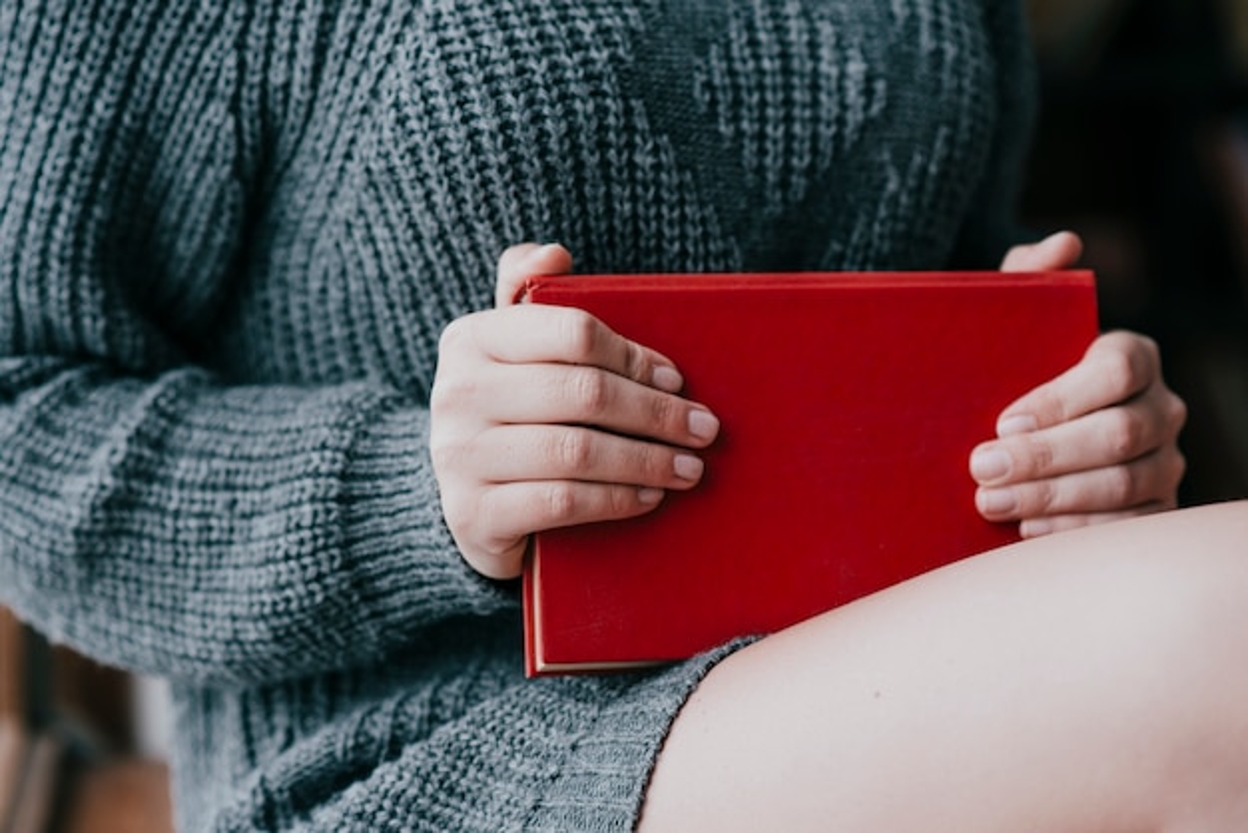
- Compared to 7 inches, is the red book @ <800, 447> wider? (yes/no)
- no
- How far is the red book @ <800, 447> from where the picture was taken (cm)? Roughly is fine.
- 73 centimetres
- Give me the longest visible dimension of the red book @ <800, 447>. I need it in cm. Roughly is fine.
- 23 centimetres
